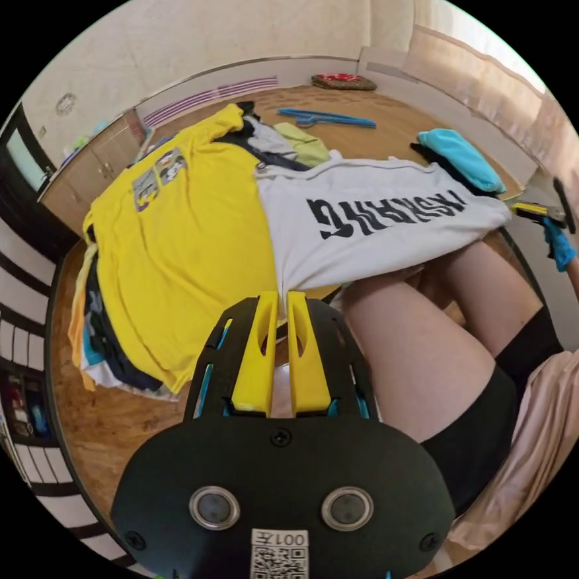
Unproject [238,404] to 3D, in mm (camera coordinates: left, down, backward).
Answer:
(19, 42, -59)

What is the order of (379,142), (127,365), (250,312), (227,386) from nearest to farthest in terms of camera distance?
(227,386) → (250,312) → (127,365) → (379,142)

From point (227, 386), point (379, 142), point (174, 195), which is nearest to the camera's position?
point (227, 386)

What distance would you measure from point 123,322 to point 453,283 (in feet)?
2.207

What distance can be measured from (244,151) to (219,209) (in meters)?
0.176

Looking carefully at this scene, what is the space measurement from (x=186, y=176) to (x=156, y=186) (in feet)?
0.351

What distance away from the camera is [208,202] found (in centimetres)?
28.7

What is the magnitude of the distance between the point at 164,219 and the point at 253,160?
0.211m

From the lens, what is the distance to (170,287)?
0.249m

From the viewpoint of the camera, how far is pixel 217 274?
249 millimetres

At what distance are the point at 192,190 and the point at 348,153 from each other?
0.428 m

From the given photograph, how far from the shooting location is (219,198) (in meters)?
0.293

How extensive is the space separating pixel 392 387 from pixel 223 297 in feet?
0.806

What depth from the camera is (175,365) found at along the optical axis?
25.7 centimetres

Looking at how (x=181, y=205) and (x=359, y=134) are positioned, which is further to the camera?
(x=359, y=134)

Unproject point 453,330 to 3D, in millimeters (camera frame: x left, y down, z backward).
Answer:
(-219, 53, -187)

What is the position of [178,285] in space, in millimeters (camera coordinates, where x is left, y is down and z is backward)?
(160, -7, -240)

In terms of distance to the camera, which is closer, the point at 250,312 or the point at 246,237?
the point at 250,312

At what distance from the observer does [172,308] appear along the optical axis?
0.810 ft

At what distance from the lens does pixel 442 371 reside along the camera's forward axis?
0.506 ft

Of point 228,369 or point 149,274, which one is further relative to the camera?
point 149,274

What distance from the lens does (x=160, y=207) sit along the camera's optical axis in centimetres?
29.3

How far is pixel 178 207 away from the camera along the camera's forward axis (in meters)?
0.273
